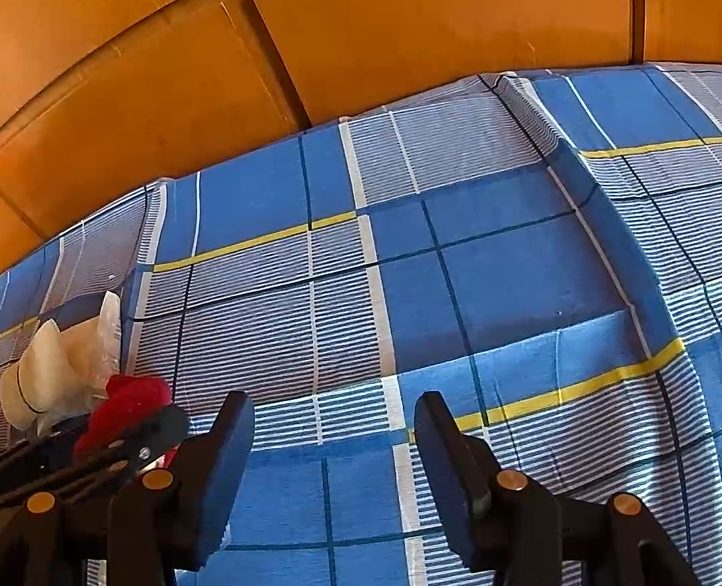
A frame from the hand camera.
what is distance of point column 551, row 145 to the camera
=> Close to 25.3 centimeters.
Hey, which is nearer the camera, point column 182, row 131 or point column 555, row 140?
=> Point column 555, row 140, I think.
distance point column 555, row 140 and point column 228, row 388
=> The distance is about 26.7 centimeters.
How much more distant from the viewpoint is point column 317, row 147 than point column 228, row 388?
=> Estimated 9.0 centimeters.
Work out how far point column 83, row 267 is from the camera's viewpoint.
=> It's 34.1 centimeters away.
